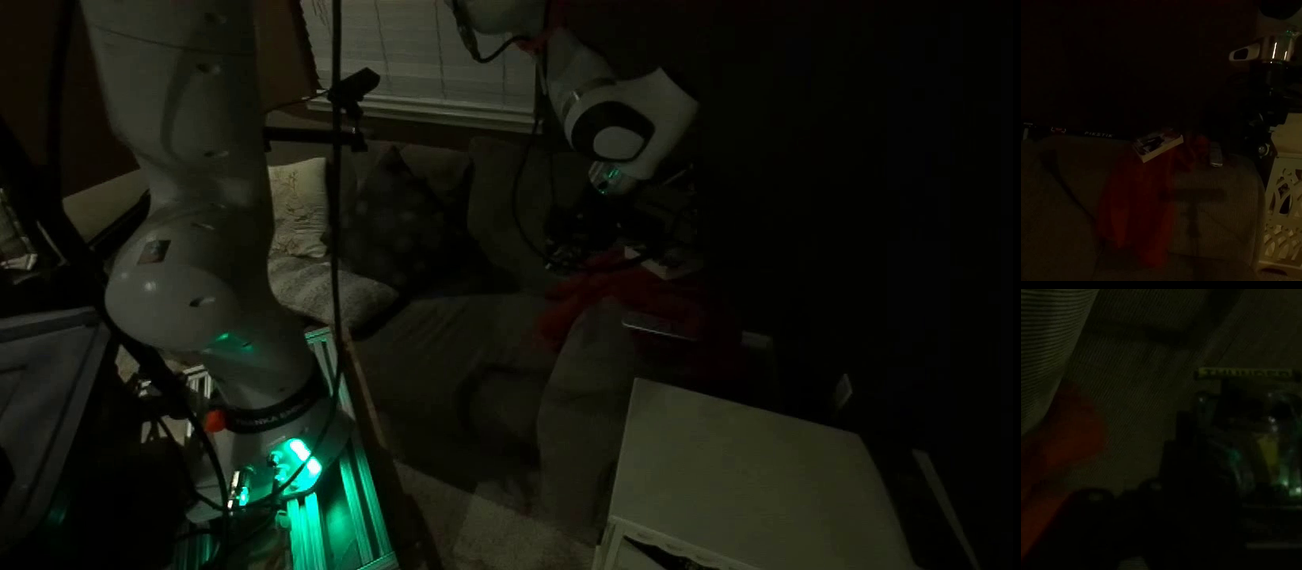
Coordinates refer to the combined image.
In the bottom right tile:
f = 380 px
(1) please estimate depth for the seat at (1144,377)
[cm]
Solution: 69.3 cm
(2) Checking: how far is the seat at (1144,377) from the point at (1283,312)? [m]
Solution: 0.281 m
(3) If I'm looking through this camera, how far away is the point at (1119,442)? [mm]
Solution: 771 mm
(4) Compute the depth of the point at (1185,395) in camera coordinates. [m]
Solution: 0.751 m
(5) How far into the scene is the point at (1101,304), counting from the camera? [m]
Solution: 0.581 m
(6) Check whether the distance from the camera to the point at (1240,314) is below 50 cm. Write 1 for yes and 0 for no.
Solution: 0
